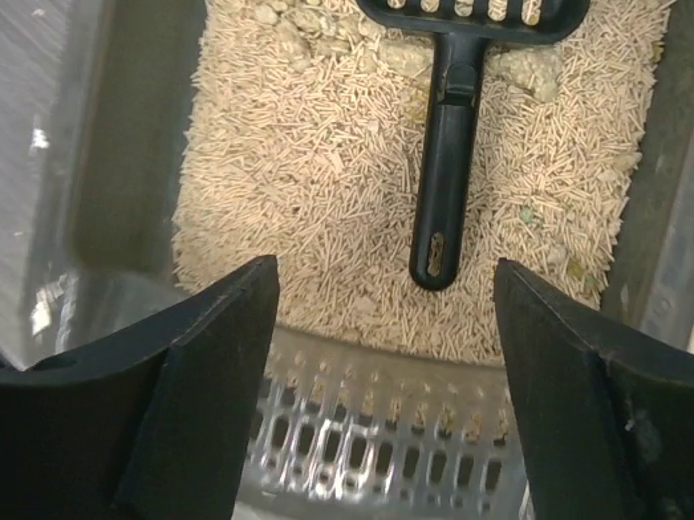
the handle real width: 0.021 m
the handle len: 0.110 m
